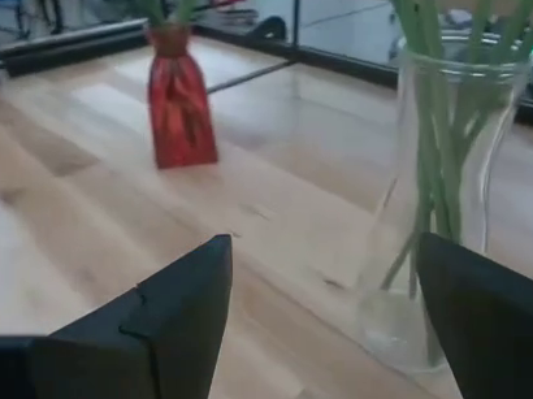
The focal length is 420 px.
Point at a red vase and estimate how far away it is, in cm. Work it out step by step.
Position in the image: (178, 103)
Endpoints: (168, 26), (187, 165)
Apparent size = √((187 - 168)² + (165 - 26)²) = 140 px
Physical size ≈ 10.9 cm
Depth = focal length × physical size / apparent size = 420 × 10.9 / 140 = 32.7 cm
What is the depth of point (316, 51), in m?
0.575
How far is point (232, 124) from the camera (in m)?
0.424
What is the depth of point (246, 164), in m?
0.356
